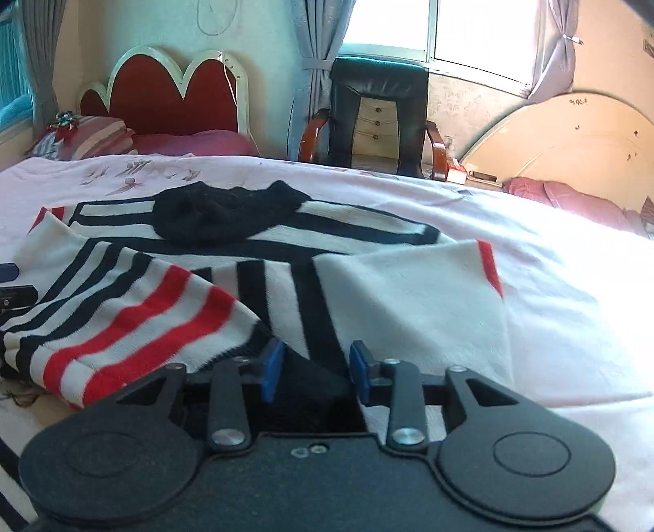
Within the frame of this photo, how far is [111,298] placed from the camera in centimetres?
17.4

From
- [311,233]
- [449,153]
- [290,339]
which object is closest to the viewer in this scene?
[290,339]

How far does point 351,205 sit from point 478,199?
0.564 ft

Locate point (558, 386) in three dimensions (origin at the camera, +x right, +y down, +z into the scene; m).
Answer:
(0.156, 0.069, 0.146)

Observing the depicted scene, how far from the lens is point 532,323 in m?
0.19

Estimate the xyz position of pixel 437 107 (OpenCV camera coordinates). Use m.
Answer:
(0.583, -0.869, 1.275)

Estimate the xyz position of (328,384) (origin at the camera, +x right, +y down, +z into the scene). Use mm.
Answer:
(4, 50, 140)

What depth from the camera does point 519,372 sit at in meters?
0.16

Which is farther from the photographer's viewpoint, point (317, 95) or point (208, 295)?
point (317, 95)

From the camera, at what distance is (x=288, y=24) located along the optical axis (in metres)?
1.13

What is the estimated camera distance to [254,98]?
4.648ft

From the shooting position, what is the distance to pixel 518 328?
0.18 metres

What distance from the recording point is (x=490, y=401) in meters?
0.07

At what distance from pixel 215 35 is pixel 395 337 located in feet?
5.93

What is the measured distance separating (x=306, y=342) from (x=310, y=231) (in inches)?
4.43

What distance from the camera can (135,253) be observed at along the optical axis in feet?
0.70

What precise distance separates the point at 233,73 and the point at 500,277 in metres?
1.63

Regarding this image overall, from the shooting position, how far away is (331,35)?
104.7 centimetres

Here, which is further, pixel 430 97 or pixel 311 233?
pixel 430 97

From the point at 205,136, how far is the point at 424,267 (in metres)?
1.61

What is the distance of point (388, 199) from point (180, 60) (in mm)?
1796

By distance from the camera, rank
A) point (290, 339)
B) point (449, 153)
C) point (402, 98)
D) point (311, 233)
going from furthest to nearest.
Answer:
point (449, 153) > point (402, 98) > point (311, 233) > point (290, 339)
